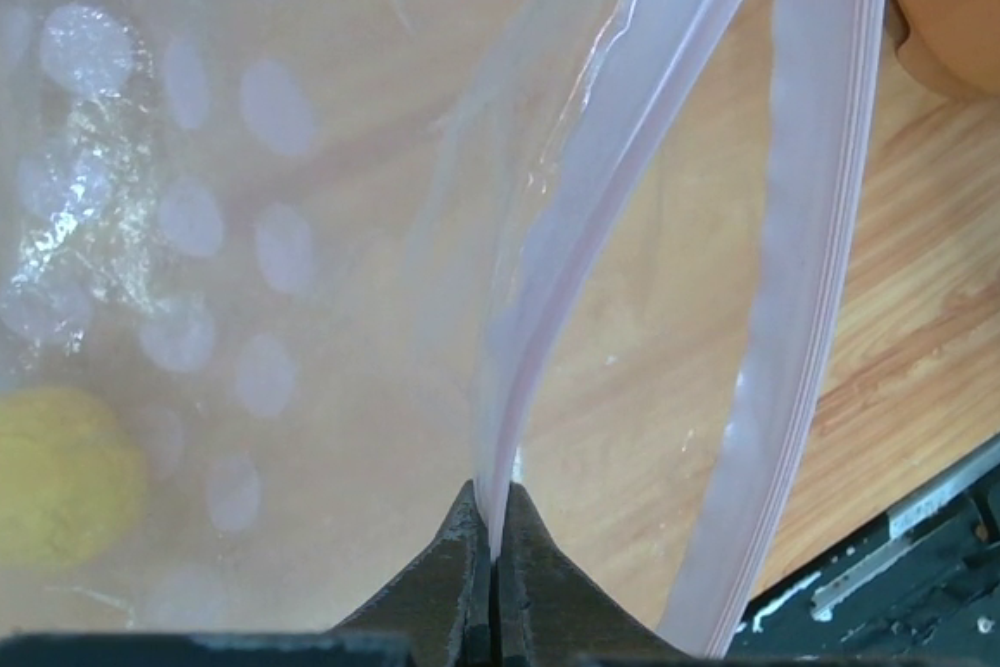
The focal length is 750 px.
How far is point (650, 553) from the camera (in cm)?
35.0
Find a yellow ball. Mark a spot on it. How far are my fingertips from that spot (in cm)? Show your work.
Where the fingertips would meet: at (495, 499), depth ≈ 14.9 cm
Yellow ball: at (38, 469), depth ≈ 28.9 cm
Forward = object depth − fingertip depth = 28.9 − 14.9 = 14.0 cm
Right of the fingertips ≈ -18.0 cm
Down from the fingertips ≈ 0.5 cm
Distance = √(forward² + right² + down²) = √(14.0² + (-18.0)² + 0.5²) = 22.8 cm
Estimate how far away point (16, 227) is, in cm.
28.1
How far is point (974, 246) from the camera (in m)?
0.386
